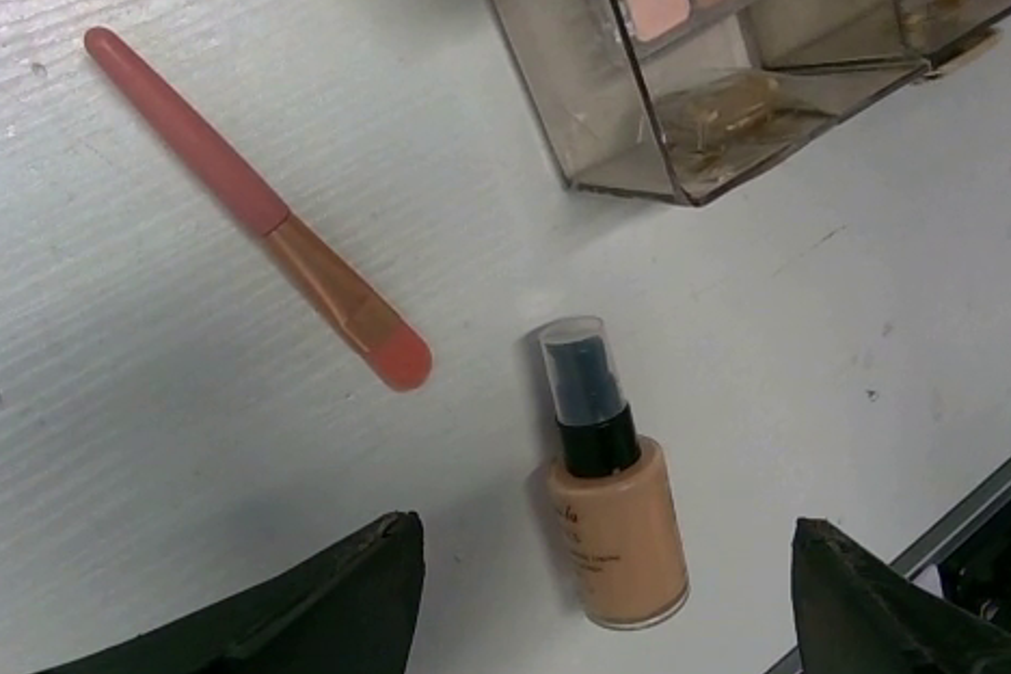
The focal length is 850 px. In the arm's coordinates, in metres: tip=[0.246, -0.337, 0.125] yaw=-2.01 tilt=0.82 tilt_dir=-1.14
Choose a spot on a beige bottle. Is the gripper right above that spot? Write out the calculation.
Beige bottle: pixel (610, 482)
Spot straight below the gripper: (393, 406)
Offset right in the image ≈ 0.051 m
Offset up in the image ≈ -0.025 m
Image right, in the arm's axes = (cos(yaw), sin(yaw)) = (cos(-2.01), sin(-2.01)) = (-0.425, -0.905)
Image up, in the arm's axes = (-sin(yaw), cos(yaw)) = (0.905, -0.425)
Move = offset right · image right + offset up · image up = 0.051 · (-0.425, -0.905) + (-0.025) · (0.905, -0.425) = (-0.044, -0.036) m
Target = tip + move = (0.246, -0.337) + (-0.044, -0.036) = (0.202, -0.373) m
Distance to move = √((-0.044)² + (-0.036)²) = 0.057 m
Lined up (within 0.02 m)? 0.057 ≥ 0.02, so no
